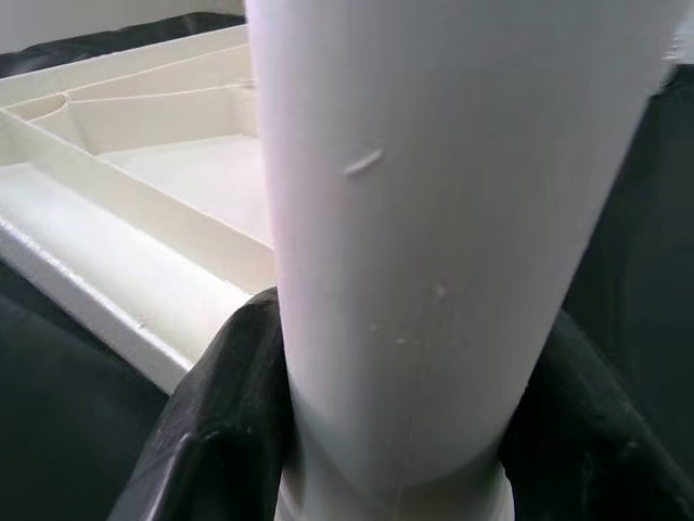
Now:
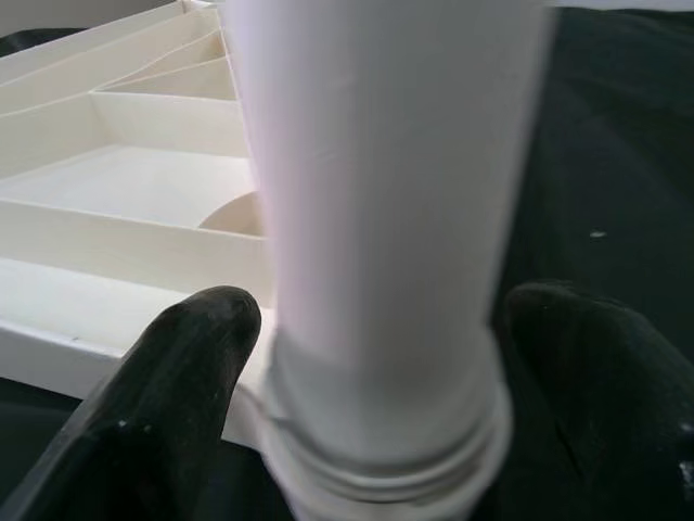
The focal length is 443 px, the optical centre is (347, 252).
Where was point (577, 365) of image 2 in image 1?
on the gripper
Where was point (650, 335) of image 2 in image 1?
on the gripper
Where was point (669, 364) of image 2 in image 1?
on the gripper
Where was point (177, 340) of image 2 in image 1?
on the gripper
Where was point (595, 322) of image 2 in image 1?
on the gripper
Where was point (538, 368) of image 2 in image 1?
on the gripper
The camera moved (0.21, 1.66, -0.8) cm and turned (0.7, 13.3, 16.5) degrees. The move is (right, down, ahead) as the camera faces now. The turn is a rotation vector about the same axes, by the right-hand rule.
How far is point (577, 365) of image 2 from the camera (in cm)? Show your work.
Match in image 1: it moves with the camera, so can't triangulate
Depth ≈ 7.4 cm
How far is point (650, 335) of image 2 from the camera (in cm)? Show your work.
Match in image 1: it moves with the camera, so can't triangulate
Depth ≈ 6.7 cm
